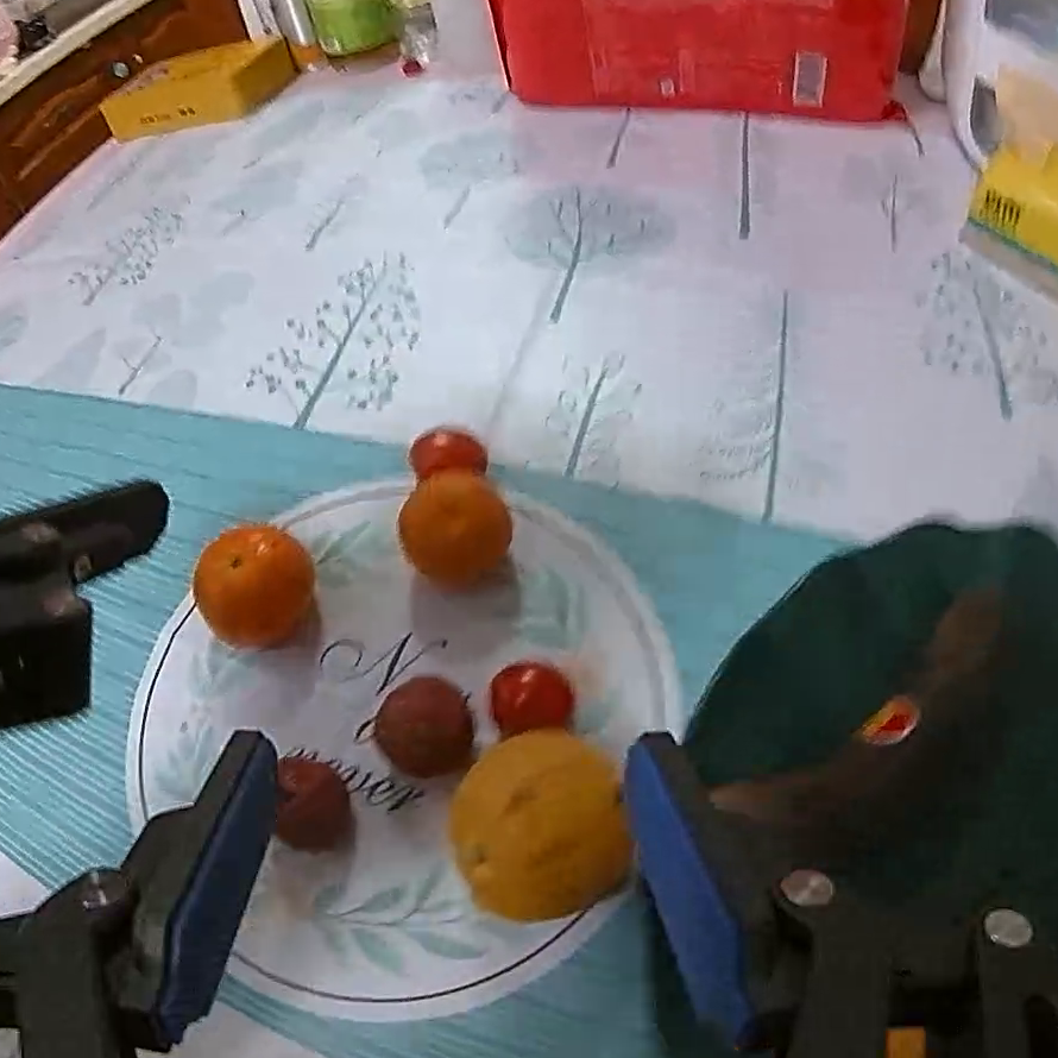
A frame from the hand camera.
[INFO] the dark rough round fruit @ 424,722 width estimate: 3 cm.
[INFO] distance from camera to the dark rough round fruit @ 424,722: 22 cm.
